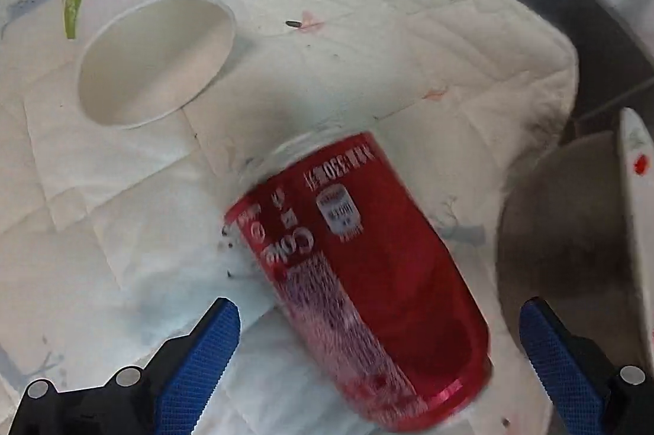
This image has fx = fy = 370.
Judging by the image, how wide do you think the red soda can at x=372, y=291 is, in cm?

I'd estimate 5.7 cm.

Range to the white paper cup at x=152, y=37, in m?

Somewhere near 0.105 m.

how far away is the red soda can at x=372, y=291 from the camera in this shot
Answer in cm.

It's roughly 10.7 cm from the lens.

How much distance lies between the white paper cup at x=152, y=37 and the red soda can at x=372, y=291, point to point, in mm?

About 119 mm, straight-line.

